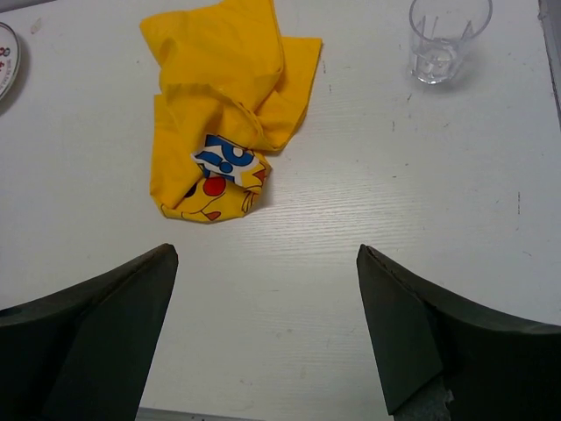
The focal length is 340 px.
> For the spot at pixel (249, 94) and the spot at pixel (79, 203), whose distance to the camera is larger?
Probably the spot at pixel (79, 203).
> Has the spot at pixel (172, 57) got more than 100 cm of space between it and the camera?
No.
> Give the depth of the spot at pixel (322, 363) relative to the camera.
The camera is 41.1 cm from the spot at pixel (322, 363).
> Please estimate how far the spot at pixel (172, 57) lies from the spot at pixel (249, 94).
My estimate is 13.8 cm.
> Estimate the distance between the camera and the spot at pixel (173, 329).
About 46.5 cm from the camera.
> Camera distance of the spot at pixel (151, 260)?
Its depth is about 12.3 cm.
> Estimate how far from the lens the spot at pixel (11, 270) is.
Depth: 55.4 cm.
